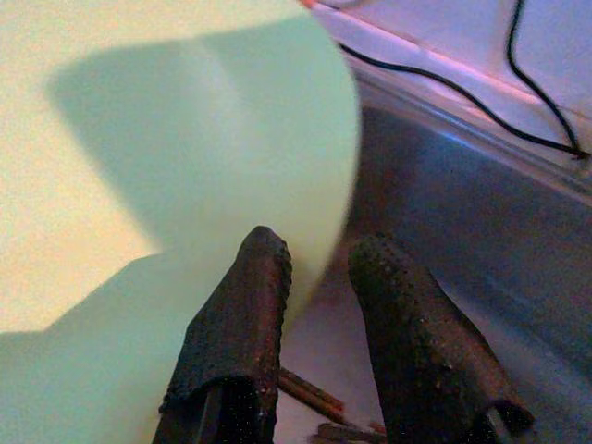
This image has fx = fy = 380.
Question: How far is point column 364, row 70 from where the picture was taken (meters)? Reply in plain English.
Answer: The distance from the camera to point column 364, row 70 is 0.404 meters.

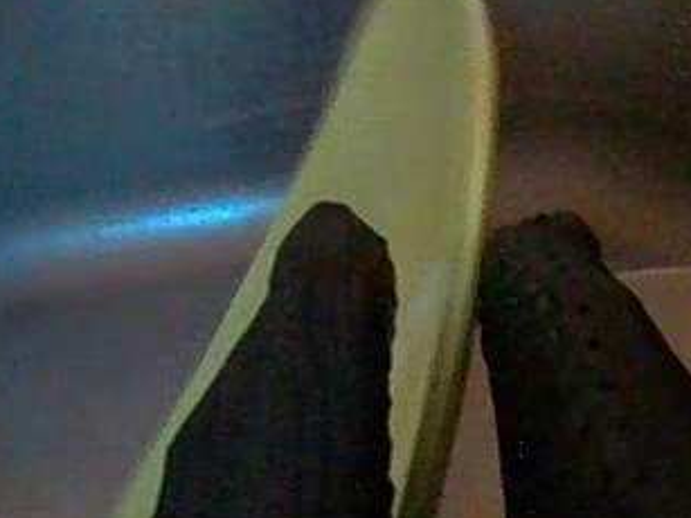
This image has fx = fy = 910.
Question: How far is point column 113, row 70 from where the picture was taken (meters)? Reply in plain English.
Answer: The distance from the camera to point column 113, row 70 is 0.356 meters.

